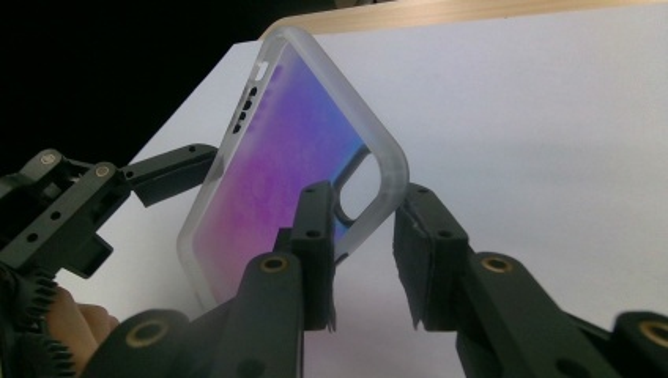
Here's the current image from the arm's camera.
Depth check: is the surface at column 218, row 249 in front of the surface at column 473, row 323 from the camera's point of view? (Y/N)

N.

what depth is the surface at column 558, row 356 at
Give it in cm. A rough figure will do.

5 centimeters.

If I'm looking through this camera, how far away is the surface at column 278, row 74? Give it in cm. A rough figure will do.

12 centimeters.

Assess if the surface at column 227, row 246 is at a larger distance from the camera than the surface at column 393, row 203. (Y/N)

Y.

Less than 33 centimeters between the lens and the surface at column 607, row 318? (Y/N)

Y.

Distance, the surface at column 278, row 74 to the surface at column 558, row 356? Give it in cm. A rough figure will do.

11 centimeters.

